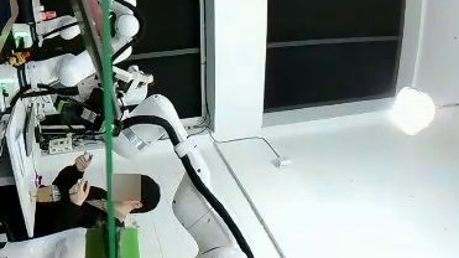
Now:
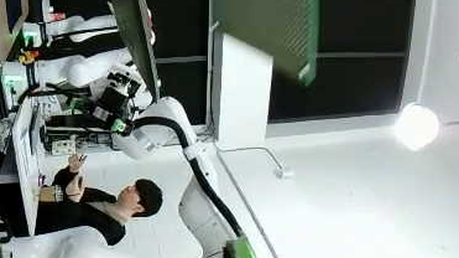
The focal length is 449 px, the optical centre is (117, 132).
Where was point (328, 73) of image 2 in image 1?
[323, 60]
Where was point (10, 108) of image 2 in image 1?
[3, 110]
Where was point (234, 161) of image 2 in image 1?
[231, 152]
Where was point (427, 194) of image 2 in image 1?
[426, 177]
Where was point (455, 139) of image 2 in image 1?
[452, 121]
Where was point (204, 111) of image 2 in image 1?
[199, 102]
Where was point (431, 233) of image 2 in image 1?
[431, 216]
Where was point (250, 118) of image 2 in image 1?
[245, 108]
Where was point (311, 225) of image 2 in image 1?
[311, 212]
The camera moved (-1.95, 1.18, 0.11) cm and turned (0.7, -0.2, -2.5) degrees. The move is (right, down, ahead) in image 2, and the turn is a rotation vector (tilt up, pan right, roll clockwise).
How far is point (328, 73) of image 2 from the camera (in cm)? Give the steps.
Same point in image 1: (323, 60)
Lens distortion: too large to triangulate
Estimated depth ≈ 549.8 cm
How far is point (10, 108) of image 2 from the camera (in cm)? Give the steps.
Same point in image 1: (3, 110)
Lens distortion: small
Corrected for the turn = (3, 110) rotated by (-0.7, 0.2, 2.5) degrees = (6, 111)
Shift in x = 6 - 10 = -4 px, too small to triangulate
Estimated depth ≈ 197.6 cm
